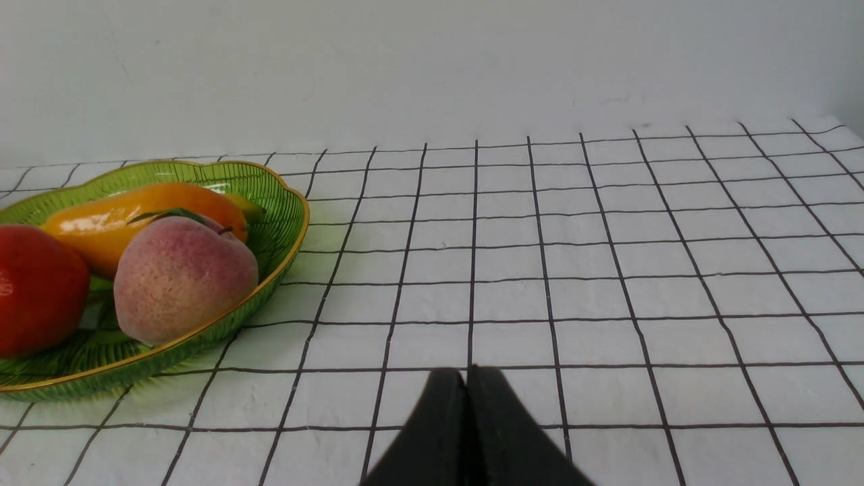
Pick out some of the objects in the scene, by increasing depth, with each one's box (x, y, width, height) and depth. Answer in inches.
- pink peach: [113, 216, 146, 130], 13.0 in
- red tomato: [0, 224, 90, 134], 13.7 in
- green basket: [0, 161, 310, 241], 14.4 in
- orange-yellow fruit: [41, 182, 207, 98], 15.4 in

